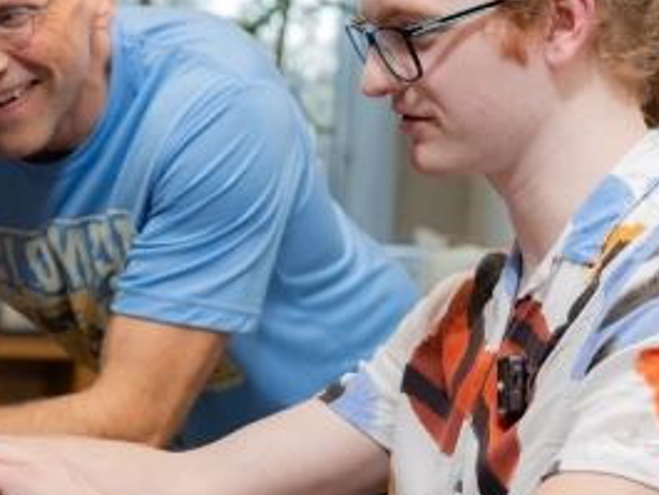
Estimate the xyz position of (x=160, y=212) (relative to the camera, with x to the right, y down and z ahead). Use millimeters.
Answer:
(-175, -36, 1889)

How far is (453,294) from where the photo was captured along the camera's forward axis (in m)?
1.52

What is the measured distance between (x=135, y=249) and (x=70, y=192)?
0.12 metres

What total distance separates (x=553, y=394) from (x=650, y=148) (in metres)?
0.22

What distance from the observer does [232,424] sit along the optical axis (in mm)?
2105

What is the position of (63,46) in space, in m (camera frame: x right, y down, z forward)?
(-0.27, -0.21, 1.86)

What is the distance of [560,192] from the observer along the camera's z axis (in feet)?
4.48

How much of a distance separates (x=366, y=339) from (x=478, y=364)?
0.70 m

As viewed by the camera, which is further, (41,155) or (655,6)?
(41,155)

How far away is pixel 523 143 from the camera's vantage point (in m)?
1.37

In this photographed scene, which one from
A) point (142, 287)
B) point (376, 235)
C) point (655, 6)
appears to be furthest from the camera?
point (376, 235)

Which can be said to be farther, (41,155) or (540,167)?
(41,155)

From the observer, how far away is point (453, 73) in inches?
53.1

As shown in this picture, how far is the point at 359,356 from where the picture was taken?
210 cm

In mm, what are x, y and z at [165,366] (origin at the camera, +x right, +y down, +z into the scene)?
(-163, 119, 1814)

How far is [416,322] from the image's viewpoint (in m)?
1.54

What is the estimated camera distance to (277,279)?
6.71 feet

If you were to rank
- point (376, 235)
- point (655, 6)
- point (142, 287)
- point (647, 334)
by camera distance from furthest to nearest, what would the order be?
point (376, 235)
point (142, 287)
point (655, 6)
point (647, 334)

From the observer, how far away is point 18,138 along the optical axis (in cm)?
186

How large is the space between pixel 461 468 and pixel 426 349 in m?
0.16

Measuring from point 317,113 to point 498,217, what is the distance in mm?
728

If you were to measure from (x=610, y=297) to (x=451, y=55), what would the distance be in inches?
8.9

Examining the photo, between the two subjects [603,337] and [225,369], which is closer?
[603,337]
